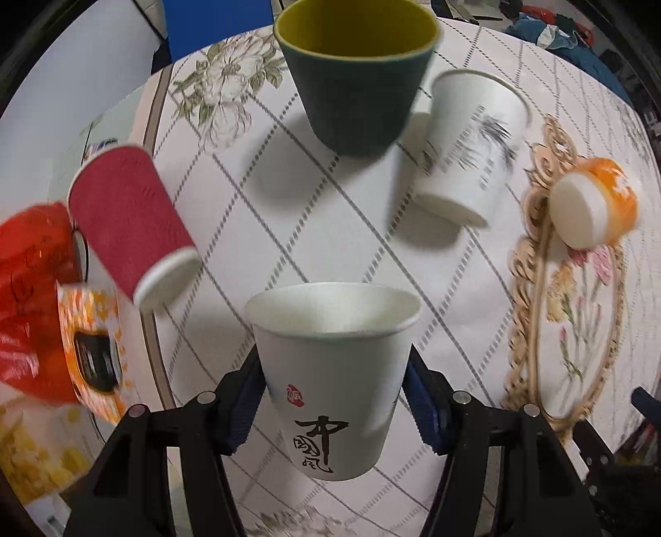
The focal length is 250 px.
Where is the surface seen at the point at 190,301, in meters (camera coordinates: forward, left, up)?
(0.187, 0.118, -0.018)

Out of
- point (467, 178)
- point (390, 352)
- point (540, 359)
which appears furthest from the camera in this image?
point (540, 359)

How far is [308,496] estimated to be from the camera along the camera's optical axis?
0.616ft

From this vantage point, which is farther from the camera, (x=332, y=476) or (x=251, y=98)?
(x=251, y=98)

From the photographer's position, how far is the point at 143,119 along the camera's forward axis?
0.19 m

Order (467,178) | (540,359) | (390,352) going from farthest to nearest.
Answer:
(540,359) → (467,178) → (390,352)

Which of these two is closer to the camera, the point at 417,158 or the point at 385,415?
the point at 385,415

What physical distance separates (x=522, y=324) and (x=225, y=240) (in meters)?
0.25

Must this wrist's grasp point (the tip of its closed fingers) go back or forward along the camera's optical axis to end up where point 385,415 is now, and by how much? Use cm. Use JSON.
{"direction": "back", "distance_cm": 4.2}

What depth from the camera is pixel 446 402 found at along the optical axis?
7.2 centimetres

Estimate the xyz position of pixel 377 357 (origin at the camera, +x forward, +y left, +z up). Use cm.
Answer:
(7.4, -1.4, -2.4)

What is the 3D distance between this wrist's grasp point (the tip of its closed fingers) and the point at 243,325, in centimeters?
8.6

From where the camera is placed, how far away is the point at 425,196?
144mm

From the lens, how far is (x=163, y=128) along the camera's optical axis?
0.605 feet

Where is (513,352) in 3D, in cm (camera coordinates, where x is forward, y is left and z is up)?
(16.8, -15.4, -6.1)

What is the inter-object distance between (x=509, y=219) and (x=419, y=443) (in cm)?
20.3

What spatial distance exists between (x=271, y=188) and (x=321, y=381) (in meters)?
0.15

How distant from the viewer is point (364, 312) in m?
0.12

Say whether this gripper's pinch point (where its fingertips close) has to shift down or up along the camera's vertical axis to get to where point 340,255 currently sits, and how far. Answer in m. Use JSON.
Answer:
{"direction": "up", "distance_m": 0.052}

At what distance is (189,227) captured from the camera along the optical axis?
0.18 metres

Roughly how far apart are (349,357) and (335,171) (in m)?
0.14

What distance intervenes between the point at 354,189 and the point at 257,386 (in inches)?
5.59

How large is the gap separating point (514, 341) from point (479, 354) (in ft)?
0.12

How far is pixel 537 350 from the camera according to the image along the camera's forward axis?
0.543ft

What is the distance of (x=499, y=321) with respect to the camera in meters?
0.17

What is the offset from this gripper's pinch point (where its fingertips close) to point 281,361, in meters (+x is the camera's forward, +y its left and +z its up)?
(-0.053, 0.016, 0.008)

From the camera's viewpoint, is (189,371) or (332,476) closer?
(332,476)
